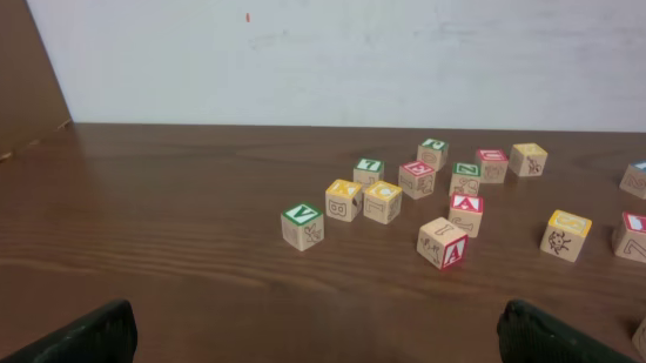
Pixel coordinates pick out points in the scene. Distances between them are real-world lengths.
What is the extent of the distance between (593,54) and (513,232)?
0.33 metres

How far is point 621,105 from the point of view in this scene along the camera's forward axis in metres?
0.56

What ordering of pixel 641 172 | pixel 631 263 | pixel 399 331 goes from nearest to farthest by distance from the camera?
pixel 399 331 → pixel 631 263 → pixel 641 172

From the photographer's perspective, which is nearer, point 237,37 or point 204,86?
point 237,37

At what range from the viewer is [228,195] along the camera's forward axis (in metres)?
0.45

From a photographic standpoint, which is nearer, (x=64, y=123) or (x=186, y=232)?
(x=186, y=232)

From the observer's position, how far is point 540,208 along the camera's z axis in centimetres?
41.3

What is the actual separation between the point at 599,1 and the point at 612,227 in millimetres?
311

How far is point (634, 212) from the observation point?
0.40m

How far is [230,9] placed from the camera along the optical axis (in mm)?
553

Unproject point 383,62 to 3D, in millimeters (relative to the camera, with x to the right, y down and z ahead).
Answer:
(89, -175, 568)

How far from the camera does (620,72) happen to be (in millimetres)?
541

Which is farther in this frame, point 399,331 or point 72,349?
point 399,331

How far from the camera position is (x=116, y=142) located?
1.953 ft

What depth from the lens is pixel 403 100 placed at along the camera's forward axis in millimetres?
592

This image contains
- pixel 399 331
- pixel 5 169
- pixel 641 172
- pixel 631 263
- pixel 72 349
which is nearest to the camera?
pixel 72 349

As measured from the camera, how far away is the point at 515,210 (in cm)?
41.0

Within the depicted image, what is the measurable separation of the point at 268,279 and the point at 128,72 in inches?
18.62

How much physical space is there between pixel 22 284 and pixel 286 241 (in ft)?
0.78

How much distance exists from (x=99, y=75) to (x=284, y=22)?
0.33 m

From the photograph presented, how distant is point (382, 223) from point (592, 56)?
404 millimetres

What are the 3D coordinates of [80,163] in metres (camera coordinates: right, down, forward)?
(-0.347, -0.025, 0.534)

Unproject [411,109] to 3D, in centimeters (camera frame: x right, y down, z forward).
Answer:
(13.7, -11.1, 59.8)
